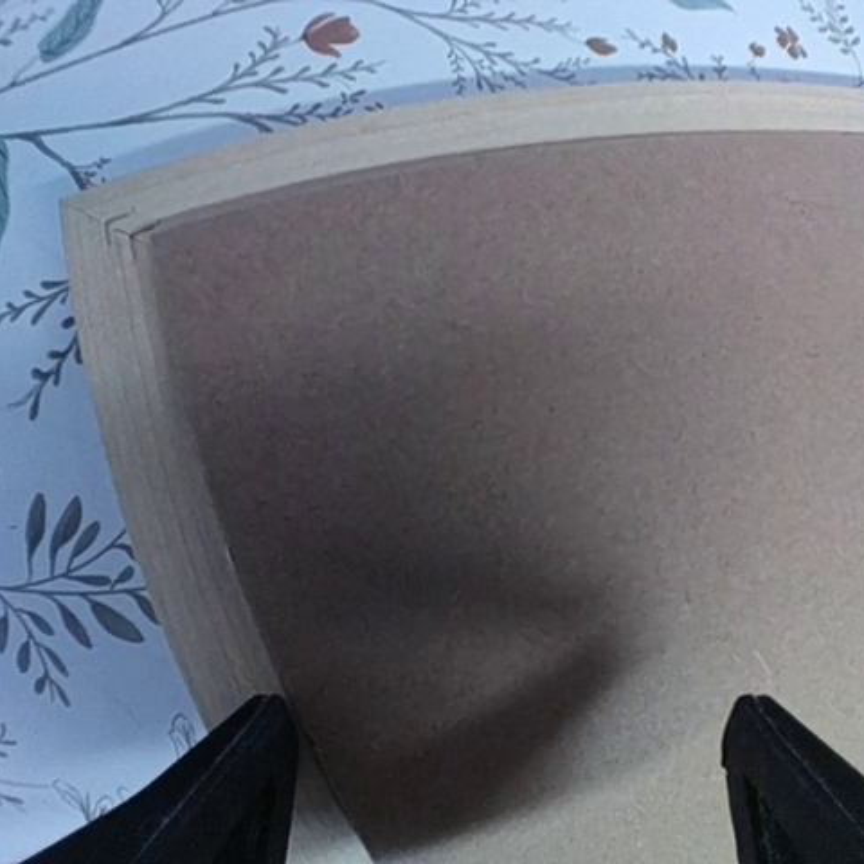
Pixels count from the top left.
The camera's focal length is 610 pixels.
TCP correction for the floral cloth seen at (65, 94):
Left 115 mm and up 115 mm
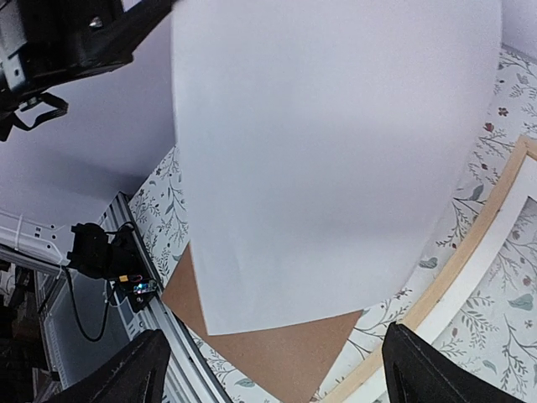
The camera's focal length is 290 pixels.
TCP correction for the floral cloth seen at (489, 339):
Right 239 mm and down 146 mm
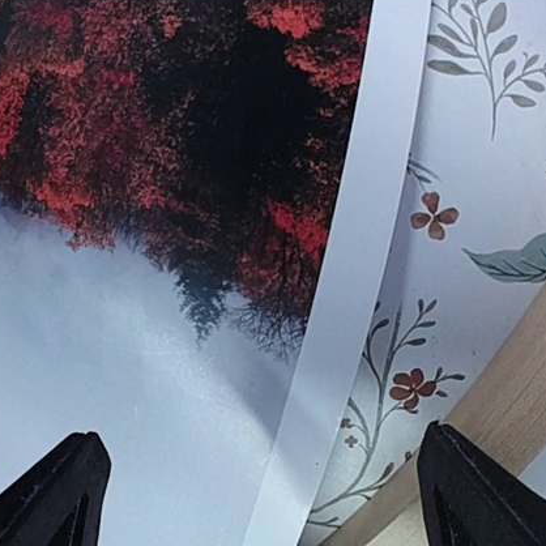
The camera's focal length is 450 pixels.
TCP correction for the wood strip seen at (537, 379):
Right 65 mm and up 19 mm
